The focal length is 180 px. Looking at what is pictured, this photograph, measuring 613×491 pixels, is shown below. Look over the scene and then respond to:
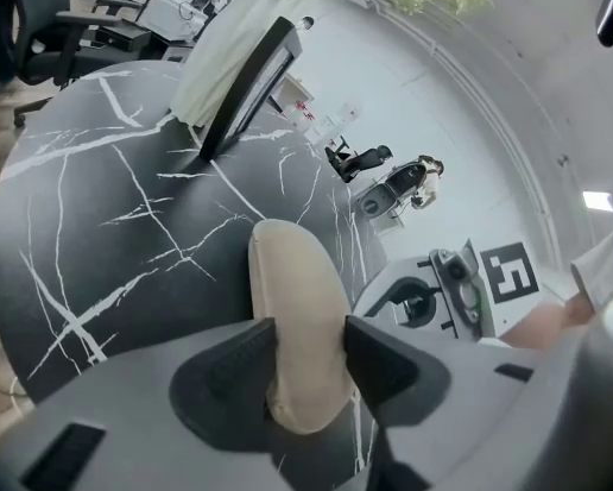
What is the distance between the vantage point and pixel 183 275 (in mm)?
108

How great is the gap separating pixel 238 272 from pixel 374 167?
2776 mm

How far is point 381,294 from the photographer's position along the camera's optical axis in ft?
0.541

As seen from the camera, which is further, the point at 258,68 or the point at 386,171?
the point at 386,171

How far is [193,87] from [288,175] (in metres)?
0.204

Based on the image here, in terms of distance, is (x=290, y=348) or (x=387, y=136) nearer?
(x=290, y=348)

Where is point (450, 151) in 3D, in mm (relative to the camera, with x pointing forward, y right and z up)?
(2146, 2290, 1442)

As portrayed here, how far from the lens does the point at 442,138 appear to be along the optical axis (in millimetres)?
2139

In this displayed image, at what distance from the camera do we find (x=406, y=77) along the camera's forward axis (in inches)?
79.41

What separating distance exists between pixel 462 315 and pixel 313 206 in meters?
0.277

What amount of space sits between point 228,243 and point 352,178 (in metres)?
2.879

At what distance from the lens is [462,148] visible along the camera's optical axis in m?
2.044

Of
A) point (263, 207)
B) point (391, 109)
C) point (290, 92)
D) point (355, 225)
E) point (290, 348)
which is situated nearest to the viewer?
point (290, 348)

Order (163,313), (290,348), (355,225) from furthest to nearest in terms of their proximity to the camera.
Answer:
1. (355,225)
2. (290,348)
3. (163,313)

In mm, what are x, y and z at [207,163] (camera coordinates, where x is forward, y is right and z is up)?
(168, -109, 88)

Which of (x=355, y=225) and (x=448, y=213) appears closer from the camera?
(x=355, y=225)

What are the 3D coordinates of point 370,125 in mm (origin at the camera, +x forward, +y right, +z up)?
(2527, 1074, 1996)

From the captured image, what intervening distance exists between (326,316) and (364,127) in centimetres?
332.5

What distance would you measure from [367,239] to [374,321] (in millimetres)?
443

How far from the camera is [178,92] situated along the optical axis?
13.1 cm

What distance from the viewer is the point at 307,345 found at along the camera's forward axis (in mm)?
114

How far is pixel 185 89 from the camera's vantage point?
129mm

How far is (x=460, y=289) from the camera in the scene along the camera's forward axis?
0.140 metres
